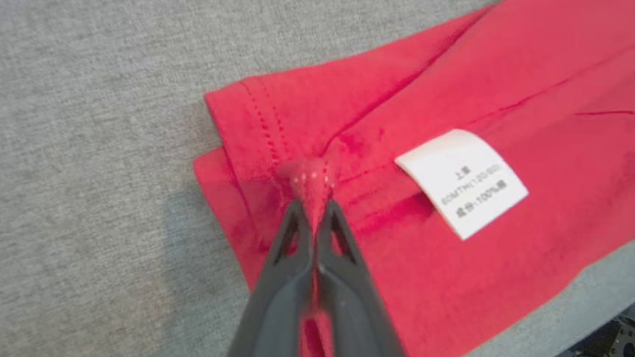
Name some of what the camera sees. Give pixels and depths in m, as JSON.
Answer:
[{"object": "white care label", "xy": [461, 182], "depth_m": 0.114}]

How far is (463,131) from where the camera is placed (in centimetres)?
12.7

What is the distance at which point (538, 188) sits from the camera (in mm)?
161

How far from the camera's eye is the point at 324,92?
125 mm

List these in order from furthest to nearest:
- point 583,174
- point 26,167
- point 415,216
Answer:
1. point 583,174
2. point 415,216
3. point 26,167

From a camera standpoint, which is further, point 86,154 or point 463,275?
point 463,275

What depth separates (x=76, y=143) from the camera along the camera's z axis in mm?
114

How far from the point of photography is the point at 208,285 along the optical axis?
125 mm

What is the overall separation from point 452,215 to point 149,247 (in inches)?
3.85

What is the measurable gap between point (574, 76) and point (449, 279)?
0.10 metres

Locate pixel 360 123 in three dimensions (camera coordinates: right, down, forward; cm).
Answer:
(1.5, -1.9, 12.3)

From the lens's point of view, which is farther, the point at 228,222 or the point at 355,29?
the point at 355,29

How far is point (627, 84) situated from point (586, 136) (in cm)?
3.9

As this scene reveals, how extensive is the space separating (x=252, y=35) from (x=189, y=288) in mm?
92

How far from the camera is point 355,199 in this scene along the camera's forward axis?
0.402 ft

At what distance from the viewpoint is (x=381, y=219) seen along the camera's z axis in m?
0.13

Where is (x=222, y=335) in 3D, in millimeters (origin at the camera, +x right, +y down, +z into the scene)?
(-33, 56, 127)

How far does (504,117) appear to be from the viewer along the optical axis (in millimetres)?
142
